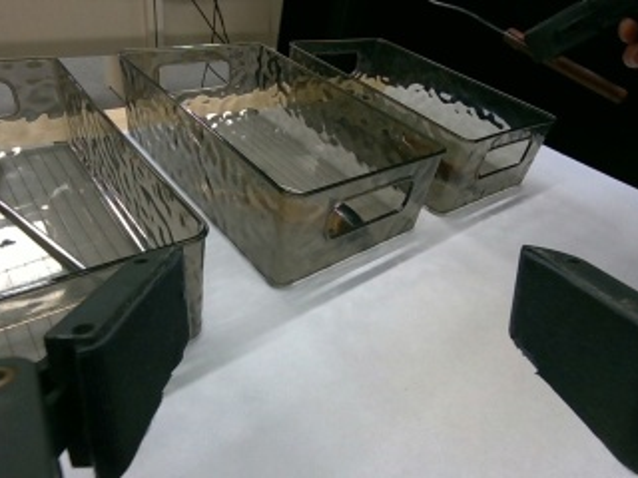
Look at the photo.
camera range to the spot at pixel (623, 353): 71 mm
measured distance the spot at pixel (629, 271) to the spot at pixel (132, 64): 464 mm
range to the spot at pixel (629, 271): 377 mm
nearest pick (the spot at pixel (467, 381), the spot at pixel (248, 54)): The spot at pixel (467, 381)
the spot at pixel (312, 273) distance to camera: 305 mm
the spot at pixel (132, 64) range from camera: 362 mm
